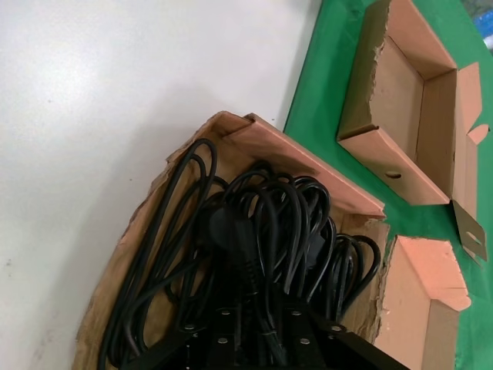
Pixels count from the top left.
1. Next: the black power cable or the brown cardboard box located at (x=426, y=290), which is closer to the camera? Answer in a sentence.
Between the black power cable and the brown cardboard box located at (x=426, y=290), the one that comes first in depth is the black power cable.
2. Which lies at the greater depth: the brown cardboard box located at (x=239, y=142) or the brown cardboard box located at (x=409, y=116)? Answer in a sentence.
Out of the brown cardboard box located at (x=239, y=142) and the brown cardboard box located at (x=409, y=116), the one further from the camera is the brown cardboard box located at (x=409, y=116).
